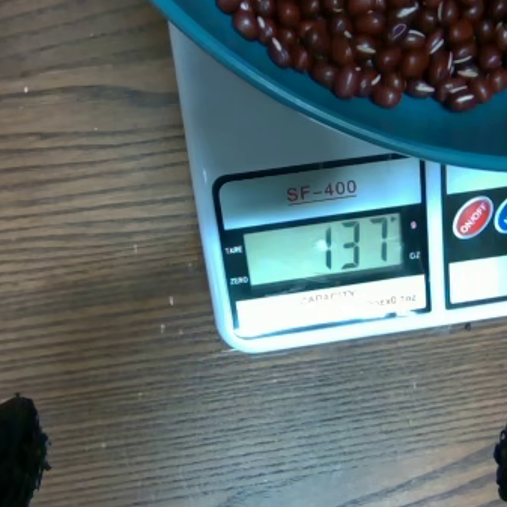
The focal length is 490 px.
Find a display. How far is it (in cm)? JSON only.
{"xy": [349, 245], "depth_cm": 16.3}
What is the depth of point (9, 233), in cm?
17.1
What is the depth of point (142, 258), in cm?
17.6
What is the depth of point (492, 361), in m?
0.191
